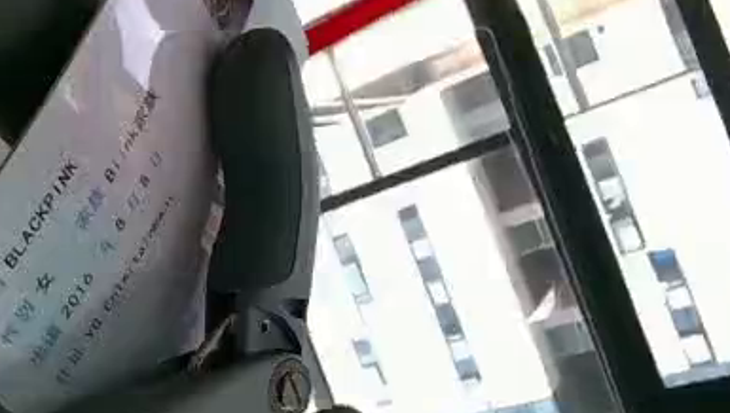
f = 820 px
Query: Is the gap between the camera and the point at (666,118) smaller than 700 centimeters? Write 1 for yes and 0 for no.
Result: 1
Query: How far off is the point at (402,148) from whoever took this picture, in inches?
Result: Its depth is about 149.3 inches.
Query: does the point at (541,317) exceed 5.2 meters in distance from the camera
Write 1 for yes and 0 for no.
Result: 0
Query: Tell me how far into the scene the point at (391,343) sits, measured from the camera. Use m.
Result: Roughly 3.987 meters from the viewpoint.
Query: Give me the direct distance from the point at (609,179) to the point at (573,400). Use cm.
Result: approx 100.8 centimeters
